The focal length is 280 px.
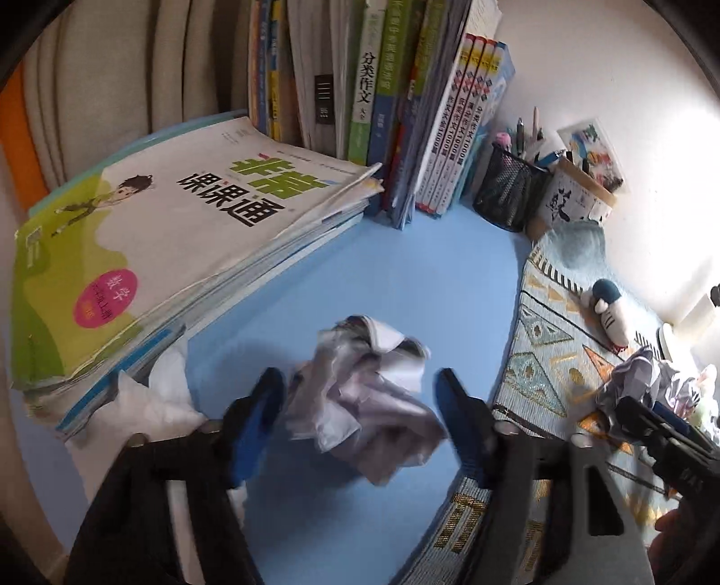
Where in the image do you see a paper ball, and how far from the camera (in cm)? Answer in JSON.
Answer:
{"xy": [366, 401], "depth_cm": 8.7}

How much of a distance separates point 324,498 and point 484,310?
0.540 feet

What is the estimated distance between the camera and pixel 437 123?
171 millimetres

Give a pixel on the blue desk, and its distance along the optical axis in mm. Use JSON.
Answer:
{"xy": [405, 288], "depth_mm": 195}

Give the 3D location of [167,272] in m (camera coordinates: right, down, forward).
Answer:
(-0.086, -0.013, 0.104)

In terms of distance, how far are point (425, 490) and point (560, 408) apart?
11.1cm

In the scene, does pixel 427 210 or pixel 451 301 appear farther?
pixel 427 210

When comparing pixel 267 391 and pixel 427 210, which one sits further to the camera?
pixel 427 210

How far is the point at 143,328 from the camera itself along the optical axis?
90mm

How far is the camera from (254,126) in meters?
0.245

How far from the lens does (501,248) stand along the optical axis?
0.863ft

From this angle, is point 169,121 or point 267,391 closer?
point 267,391

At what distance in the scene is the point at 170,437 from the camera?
0.072 metres

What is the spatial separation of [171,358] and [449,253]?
0.224 metres

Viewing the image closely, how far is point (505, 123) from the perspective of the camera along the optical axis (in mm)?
270

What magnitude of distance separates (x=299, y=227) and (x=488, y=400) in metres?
0.149

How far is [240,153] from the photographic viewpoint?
20.9cm

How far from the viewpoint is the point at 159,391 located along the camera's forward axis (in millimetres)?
87

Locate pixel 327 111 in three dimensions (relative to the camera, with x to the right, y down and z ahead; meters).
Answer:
(-0.026, -0.165, 0.201)
